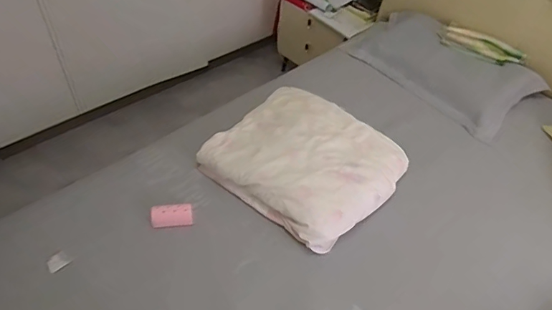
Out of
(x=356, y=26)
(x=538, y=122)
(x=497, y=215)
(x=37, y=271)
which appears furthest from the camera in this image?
(x=356, y=26)

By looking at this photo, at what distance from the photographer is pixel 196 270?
106.7 cm

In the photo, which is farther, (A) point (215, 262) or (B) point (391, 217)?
(B) point (391, 217)

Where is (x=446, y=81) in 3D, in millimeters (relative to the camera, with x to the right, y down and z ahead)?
(631, -271, 1556)

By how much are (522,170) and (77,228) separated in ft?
4.405

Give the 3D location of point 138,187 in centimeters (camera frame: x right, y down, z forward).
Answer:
(-37.3, 9.1, 119.4)

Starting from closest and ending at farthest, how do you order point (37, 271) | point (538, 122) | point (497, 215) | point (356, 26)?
point (37, 271), point (497, 215), point (538, 122), point (356, 26)

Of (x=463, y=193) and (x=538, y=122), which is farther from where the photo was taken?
(x=538, y=122)

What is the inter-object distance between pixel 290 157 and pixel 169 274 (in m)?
0.436

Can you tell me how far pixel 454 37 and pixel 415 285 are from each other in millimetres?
1027

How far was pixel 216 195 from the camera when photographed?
123.4cm

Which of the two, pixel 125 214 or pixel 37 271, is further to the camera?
pixel 125 214

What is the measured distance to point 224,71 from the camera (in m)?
2.302

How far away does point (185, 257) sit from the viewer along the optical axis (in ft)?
3.571

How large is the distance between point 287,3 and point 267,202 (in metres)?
1.306

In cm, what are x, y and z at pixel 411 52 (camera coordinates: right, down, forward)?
(52.9, -39.7, 164.8)

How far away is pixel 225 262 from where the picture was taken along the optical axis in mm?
1077

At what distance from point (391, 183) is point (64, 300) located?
882 mm

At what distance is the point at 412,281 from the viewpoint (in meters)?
1.131

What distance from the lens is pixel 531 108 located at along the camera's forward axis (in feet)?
5.197

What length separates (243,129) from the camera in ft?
4.193

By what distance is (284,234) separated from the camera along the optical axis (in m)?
1.109

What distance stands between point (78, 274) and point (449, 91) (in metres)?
1.318
